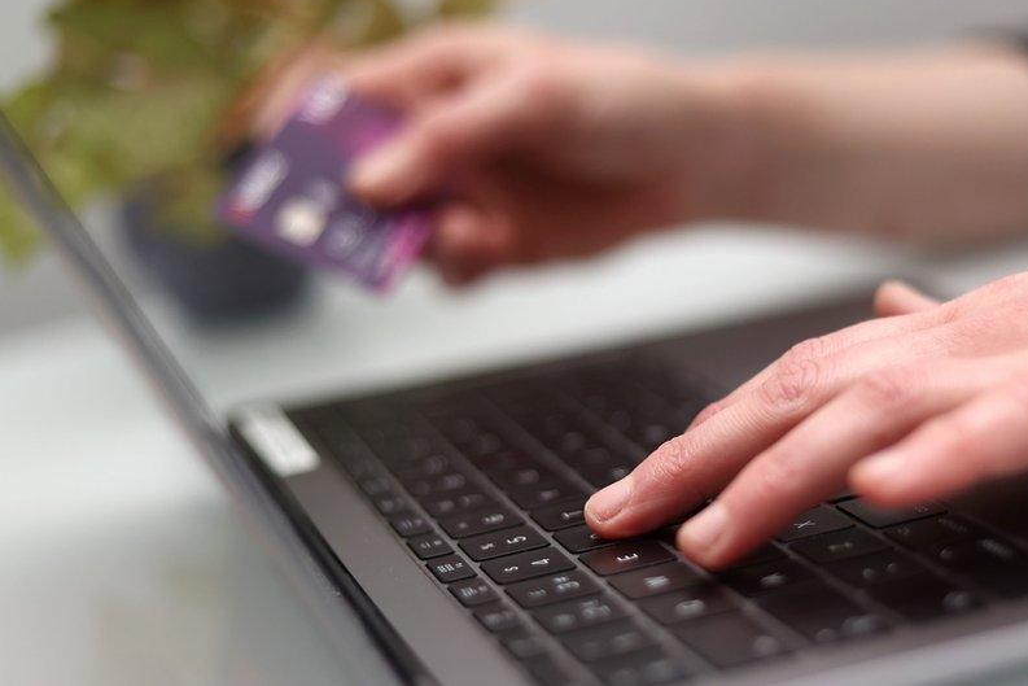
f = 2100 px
### is the purple credit card located at (318,196) over 2 inches wide
Yep

